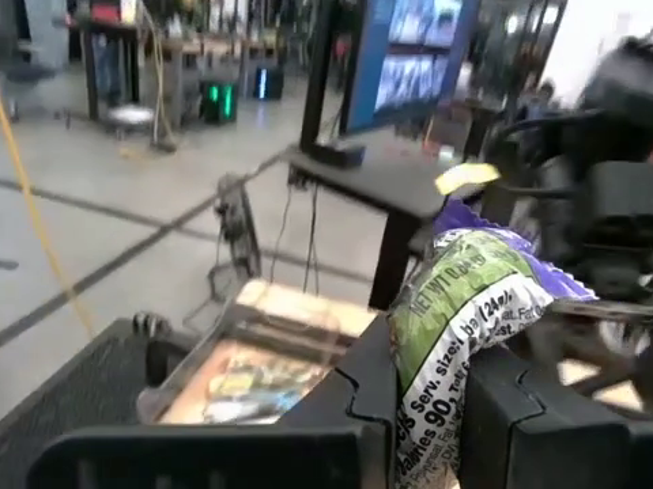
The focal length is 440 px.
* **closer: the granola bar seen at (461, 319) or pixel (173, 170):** granola bar seen at (461, 319)
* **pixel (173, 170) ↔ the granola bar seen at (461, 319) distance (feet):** 12.5
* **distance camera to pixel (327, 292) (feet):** 7.8
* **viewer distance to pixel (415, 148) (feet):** 4.8
